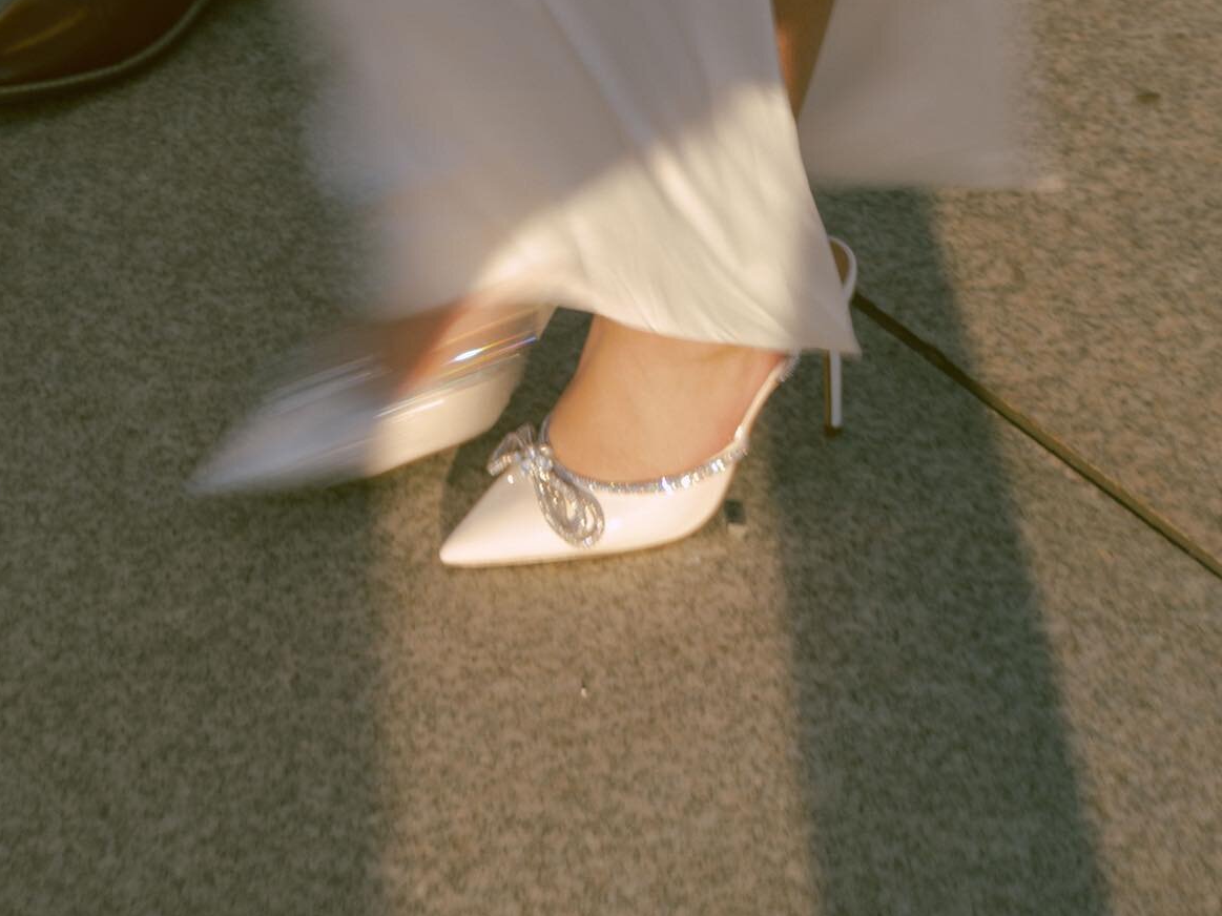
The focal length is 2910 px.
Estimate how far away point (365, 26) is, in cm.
127.7
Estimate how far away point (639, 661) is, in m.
1.39
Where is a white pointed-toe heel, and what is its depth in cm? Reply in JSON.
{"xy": [602, 505], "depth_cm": 141.1}
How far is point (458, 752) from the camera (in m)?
1.36
